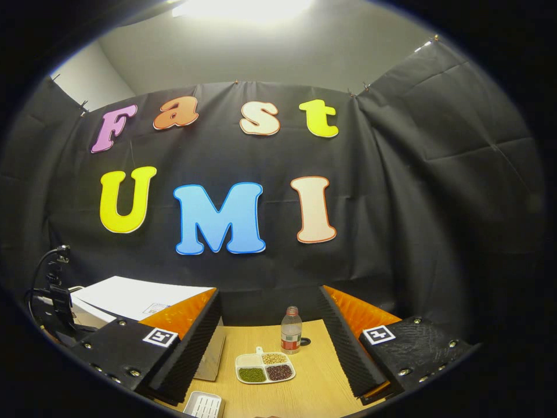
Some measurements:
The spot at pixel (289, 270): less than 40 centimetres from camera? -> no
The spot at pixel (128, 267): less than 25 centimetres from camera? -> no
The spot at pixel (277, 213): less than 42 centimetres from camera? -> no
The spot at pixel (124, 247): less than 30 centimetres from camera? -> no
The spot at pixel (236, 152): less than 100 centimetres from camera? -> yes
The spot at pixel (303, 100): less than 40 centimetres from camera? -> no
